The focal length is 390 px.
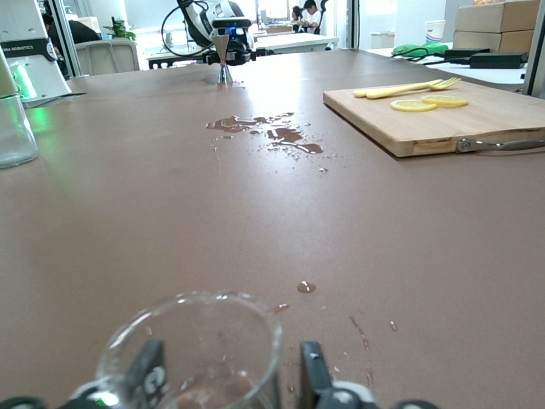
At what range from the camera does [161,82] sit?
1.163 metres

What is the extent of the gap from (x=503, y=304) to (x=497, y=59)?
923 millimetres

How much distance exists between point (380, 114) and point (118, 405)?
0.465 m

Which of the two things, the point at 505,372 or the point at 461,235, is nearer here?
the point at 505,372

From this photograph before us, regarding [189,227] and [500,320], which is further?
[189,227]

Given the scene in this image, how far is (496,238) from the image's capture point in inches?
9.74

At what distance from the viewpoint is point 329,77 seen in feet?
3.184

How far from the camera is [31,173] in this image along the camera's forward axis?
44.9cm

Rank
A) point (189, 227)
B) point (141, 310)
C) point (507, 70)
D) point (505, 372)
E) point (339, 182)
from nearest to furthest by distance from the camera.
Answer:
point (505, 372) → point (141, 310) → point (189, 227) → point (339, 182) → point (507, 70)

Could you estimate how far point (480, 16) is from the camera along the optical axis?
42.90 inches

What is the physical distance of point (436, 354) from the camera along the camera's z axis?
16.7 cm

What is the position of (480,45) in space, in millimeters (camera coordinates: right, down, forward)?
(572, -437, 1093)

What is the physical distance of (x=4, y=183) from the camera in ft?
1.384

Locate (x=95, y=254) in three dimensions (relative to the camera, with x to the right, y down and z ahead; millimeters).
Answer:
(-124, 35, 266)

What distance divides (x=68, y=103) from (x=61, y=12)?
0.838 metres

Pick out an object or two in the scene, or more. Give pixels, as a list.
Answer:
- small glass [193,378]

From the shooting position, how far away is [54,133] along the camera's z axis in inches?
25.09

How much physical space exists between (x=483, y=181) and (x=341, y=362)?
237 mm
